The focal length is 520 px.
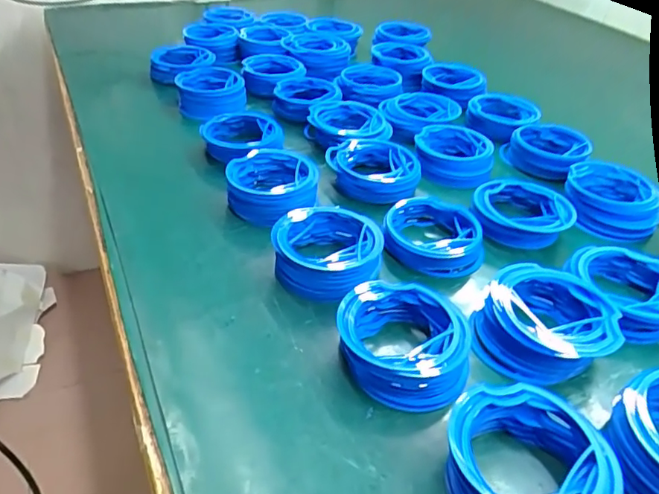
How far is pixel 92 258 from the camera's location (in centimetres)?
152.2

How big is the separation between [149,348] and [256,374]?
0.088 meters

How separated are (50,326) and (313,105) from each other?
1136 mm

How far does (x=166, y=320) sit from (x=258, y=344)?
0.271 ft

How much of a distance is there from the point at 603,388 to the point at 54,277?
1.510 metres

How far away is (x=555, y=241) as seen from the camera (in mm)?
569

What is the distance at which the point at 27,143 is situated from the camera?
4.308 feet

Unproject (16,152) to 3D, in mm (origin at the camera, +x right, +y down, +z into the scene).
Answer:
(-799, -240, 1333)

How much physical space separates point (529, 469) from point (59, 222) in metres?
1.451

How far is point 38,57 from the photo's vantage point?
1.089 meters

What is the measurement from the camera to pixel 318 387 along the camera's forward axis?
1.286 ft

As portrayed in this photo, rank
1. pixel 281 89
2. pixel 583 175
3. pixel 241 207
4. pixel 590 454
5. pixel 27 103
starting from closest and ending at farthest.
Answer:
pixel 590 454, pixel 241 207, pixel 583 175, pixel 281 89, pixel 27 103

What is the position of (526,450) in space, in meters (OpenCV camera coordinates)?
(0.136, 0.141, 0.363)

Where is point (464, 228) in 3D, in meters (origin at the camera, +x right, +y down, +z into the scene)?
(0.138, -0.019, 0.537)

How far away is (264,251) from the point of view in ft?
1.697

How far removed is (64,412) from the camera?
123.9 centimetres

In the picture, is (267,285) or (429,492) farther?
(267,285)

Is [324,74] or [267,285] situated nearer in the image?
[267,285]

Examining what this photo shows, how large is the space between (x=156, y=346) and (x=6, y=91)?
1.075m

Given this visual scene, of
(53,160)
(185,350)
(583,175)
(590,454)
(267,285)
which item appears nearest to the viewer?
(590,454)

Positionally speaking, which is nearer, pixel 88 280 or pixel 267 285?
pixel 267 285

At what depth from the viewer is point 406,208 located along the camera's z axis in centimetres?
56.0

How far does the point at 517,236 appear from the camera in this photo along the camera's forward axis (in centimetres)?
55.5
